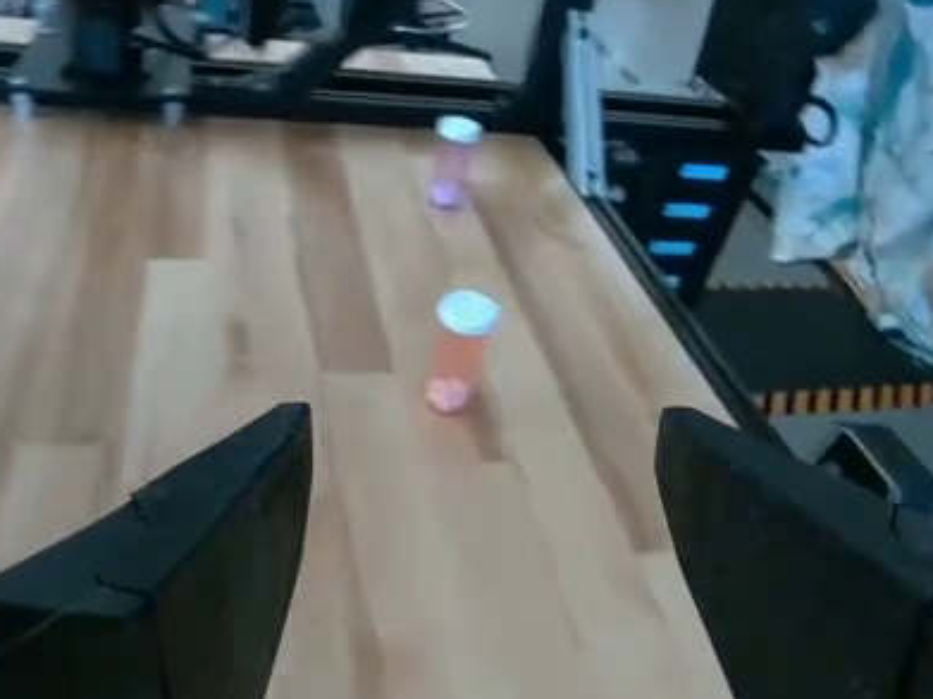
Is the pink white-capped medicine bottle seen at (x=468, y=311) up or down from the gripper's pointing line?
down
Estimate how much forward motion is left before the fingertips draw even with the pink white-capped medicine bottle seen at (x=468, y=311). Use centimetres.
24.8
